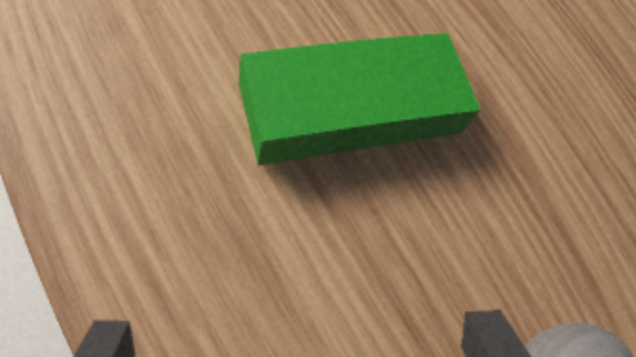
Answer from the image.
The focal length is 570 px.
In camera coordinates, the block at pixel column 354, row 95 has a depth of 27.9 centimetres.
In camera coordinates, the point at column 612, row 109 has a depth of 34.5 centimetres.
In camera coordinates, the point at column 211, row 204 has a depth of 27.4 centimetres.
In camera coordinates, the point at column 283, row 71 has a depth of 27.8 centimetres.
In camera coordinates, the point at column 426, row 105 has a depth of 28.4 centimetres.
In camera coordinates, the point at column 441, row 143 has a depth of 30.9 centimetres.
